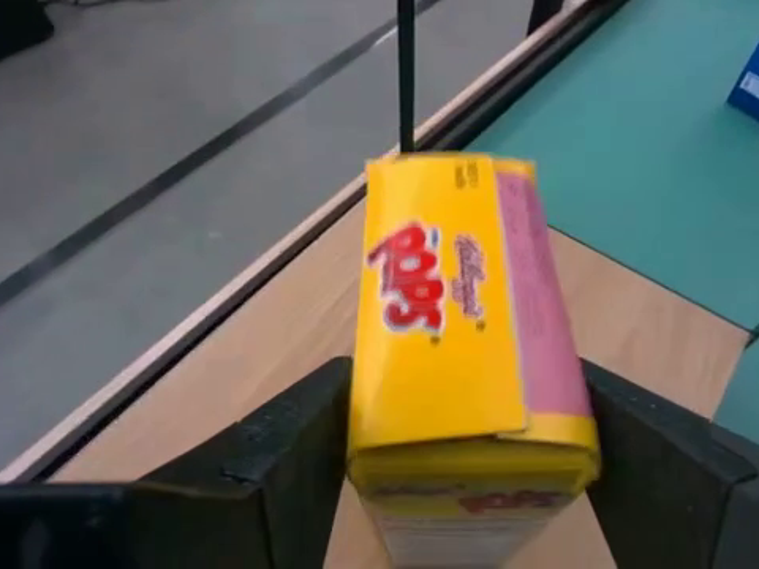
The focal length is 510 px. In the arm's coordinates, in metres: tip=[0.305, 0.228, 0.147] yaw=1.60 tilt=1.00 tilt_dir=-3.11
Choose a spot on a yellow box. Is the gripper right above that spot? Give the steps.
Yellow box: pixel (473, 433)
Spot straight below the gripper: (459, 378)
Gap right in the picture ≈ -0.001 m
Gap up in the picture ≈ -0.021 m
Picture right, in the arm's axes = (cos(yaw), sin(yaw)) = (cos(1.60), sin(1.60)) = (-0.029, 1.000)
Picture up, in the arm's axes = (-sin(yaw), cos(yaw)) = (-1.000, -0.029)
Move = gap right × picture right + gap up × picture up = -0.001 × (-0.029, 1.000) + (-0.021) × (-1.000, -0.029) = (0.021, 0.000) m
New position = tip + move = (0.305, 0.228) + (0.021, 0.000) = (0.326, 0.228) m
Length of the move = √(0.021² + 0.000²) = 0.021 m
Lined up (within 0.02 m)? 0.021 ≥ 0.02, so no
